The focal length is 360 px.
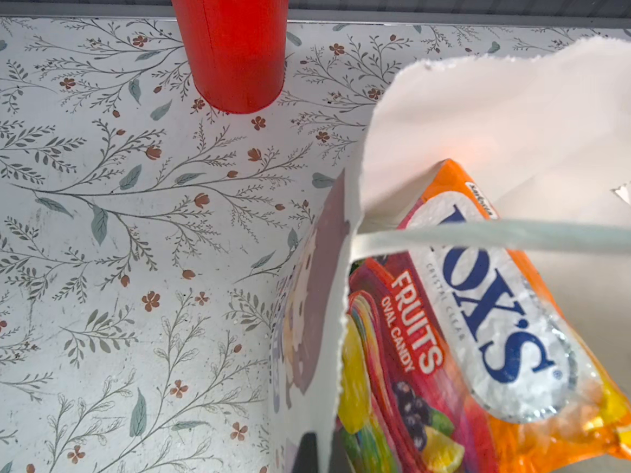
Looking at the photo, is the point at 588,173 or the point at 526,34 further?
the point at 526,34

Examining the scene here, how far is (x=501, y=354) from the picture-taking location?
0.116m

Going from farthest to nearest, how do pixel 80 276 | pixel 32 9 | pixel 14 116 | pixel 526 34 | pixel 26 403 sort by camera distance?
pixel 526 34 > pixel 32 9 > pixel 14 116 > pixel 80 276 > pixel 26 403

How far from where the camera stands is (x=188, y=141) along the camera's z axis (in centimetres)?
40.1

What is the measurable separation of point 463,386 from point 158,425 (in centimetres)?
27.7

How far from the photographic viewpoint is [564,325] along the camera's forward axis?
0.113 metres

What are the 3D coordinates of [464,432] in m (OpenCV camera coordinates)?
(0.050, 0.062, 0.120)

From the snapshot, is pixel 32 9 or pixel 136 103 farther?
pixel 32 9

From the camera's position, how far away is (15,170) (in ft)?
1.213

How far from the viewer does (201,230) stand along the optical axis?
36.8cm

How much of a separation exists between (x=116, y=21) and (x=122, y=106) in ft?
0.386

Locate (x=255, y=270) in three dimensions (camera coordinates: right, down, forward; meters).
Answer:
(-0.059, 0.032, 0.360)

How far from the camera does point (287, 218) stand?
0.382 metres

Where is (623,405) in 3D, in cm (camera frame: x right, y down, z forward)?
(8.8, 4.5, 10.3)

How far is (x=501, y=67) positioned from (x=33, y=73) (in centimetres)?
48.8

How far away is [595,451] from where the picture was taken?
10.2 cm

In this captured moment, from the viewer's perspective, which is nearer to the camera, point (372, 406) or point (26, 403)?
point (372, 406)

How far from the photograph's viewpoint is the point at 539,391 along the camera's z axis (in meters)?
0.110

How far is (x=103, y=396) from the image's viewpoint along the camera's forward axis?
1.010 feet

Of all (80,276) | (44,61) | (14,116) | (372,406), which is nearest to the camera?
(372,406)

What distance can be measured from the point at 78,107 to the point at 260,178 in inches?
8.32

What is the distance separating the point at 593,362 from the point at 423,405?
2.14 inches

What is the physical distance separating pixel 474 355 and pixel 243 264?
0.886 ft
